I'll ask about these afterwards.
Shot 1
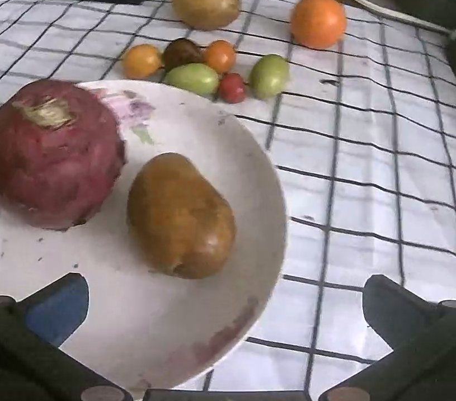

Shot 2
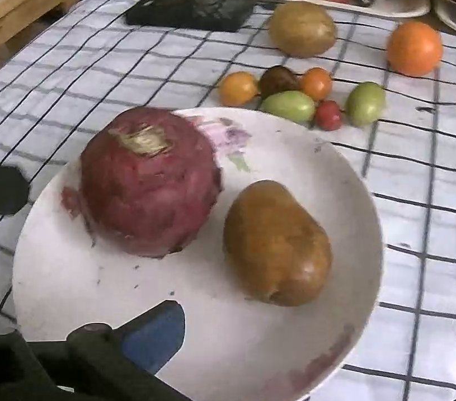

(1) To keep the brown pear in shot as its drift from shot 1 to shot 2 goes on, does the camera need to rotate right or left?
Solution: right
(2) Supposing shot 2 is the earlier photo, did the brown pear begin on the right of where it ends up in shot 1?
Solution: yes
